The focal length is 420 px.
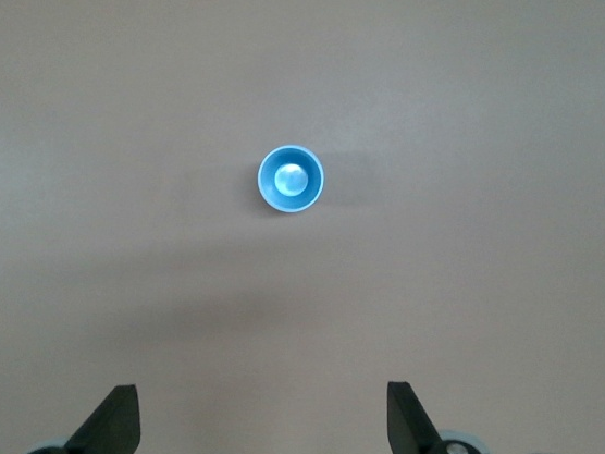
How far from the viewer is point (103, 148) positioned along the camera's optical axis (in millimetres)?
601

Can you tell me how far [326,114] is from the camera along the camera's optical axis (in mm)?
598

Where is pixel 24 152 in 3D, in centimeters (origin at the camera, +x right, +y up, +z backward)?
(-40.5, 10.8, -60.1)

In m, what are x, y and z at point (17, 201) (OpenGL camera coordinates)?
(-0.422, 0.037, -0.609)

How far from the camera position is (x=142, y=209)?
0.612 meters

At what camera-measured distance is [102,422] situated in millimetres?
120

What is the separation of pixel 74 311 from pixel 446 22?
0.685 metres

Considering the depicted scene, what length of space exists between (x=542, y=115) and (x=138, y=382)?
2.349 feet

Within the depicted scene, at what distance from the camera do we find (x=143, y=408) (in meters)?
0.647

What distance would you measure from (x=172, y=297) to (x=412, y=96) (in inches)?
17.95

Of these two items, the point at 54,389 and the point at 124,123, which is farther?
the point at 54,389

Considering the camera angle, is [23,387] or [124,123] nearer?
[124,123]

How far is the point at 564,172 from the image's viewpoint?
23.99 inches

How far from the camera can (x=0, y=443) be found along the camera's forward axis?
654 millimetres

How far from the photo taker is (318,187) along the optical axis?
54.8cm

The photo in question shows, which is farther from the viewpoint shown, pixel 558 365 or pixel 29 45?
pixel 558 365

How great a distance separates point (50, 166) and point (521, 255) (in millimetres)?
702

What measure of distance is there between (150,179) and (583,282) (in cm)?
65.6

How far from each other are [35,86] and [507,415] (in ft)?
2.819

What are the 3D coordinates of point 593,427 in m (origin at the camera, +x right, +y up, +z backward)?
(0.454, -0.313, -0.656)

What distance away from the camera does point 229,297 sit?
629 millimetres
